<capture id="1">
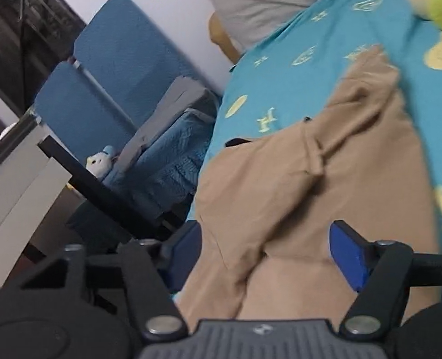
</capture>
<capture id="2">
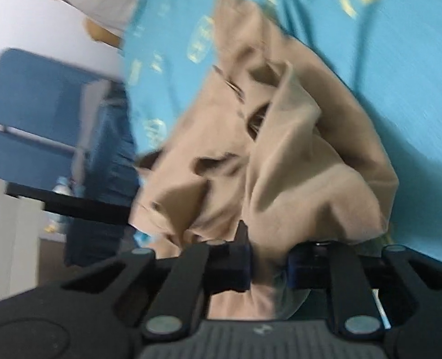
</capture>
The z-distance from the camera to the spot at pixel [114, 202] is 50.6 inches.
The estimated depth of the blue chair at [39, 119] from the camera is 54.0 inches.
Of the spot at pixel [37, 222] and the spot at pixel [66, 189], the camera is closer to the spot at pixel [37, 222].
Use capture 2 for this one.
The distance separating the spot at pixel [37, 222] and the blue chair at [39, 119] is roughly 29.1 inches.
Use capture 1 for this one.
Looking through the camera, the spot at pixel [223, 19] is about 38.3 inches away.
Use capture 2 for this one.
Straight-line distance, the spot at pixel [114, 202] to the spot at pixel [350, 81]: 46.7 inches.
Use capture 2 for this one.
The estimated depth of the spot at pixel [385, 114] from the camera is 8.0 inches.
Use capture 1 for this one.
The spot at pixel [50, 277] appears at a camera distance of 3.2 inches.
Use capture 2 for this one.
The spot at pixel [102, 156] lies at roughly 45.3 inches from the camera.
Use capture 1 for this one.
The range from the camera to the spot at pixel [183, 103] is 43.4 inches.
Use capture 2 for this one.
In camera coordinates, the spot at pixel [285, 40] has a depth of 10.6 inches.
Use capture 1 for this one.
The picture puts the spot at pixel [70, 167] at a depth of 32.2 inches.
